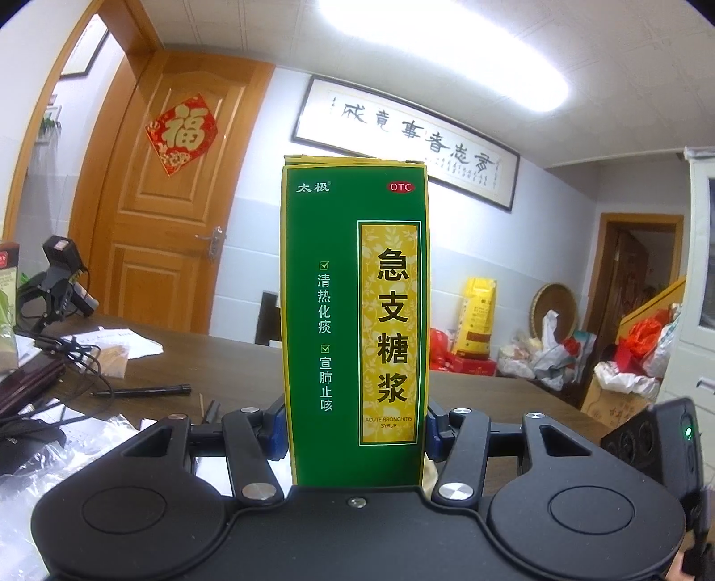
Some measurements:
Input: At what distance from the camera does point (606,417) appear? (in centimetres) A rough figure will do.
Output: 111 centimetres.
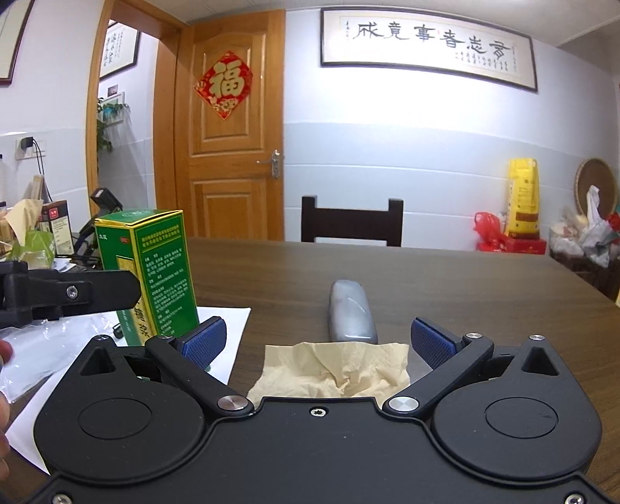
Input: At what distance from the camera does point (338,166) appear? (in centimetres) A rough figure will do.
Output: 181 centimetres.
